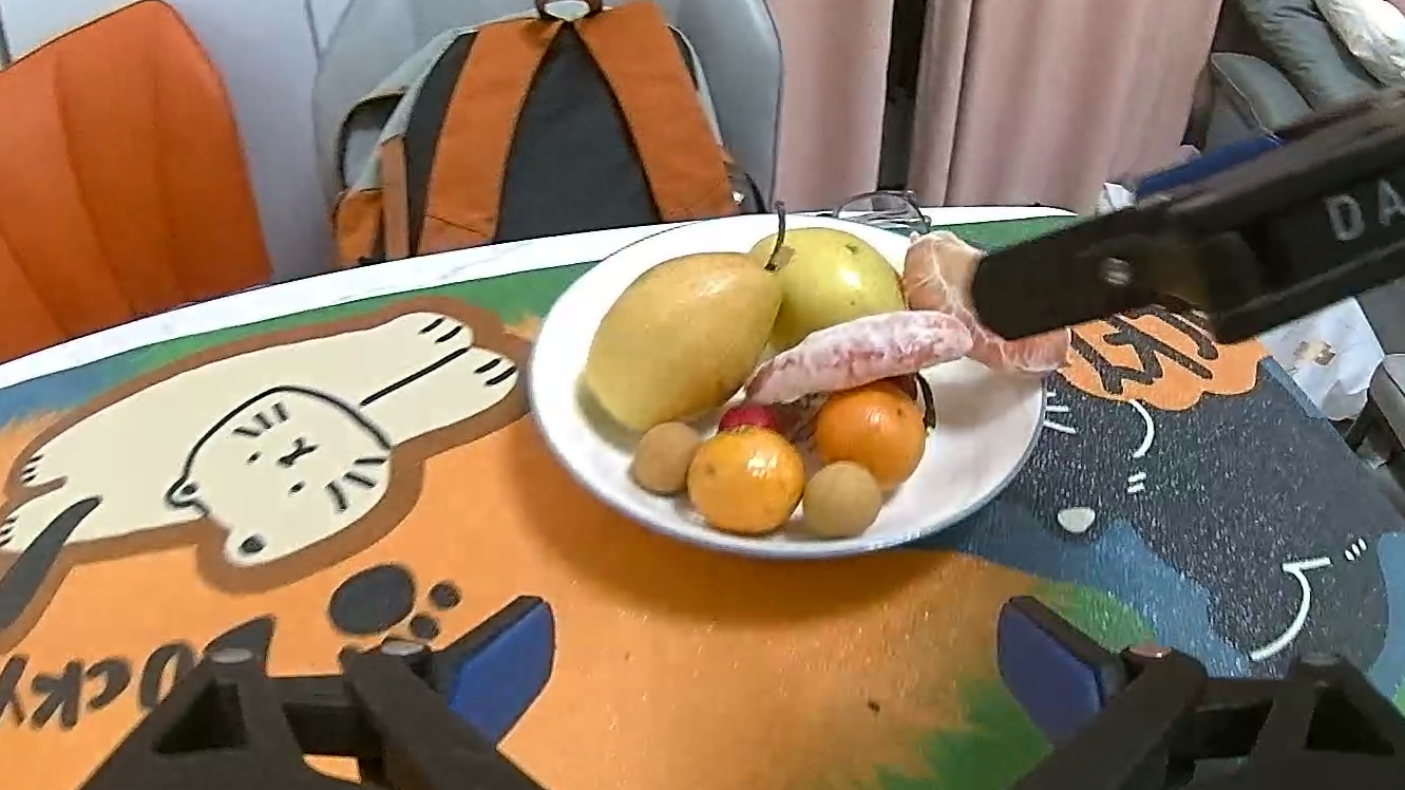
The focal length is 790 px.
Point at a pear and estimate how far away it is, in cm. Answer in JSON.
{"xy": [689, 328], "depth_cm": 29.1}
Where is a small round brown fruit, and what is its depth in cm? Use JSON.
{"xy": [660, 466], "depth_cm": 28.5}
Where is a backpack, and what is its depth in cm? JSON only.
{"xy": [566, 118], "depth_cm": 62.5}
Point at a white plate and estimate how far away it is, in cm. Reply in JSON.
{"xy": [983, 437], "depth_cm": 31.0}
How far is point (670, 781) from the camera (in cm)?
22.6
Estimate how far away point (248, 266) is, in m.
0.80
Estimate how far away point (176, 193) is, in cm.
71.6
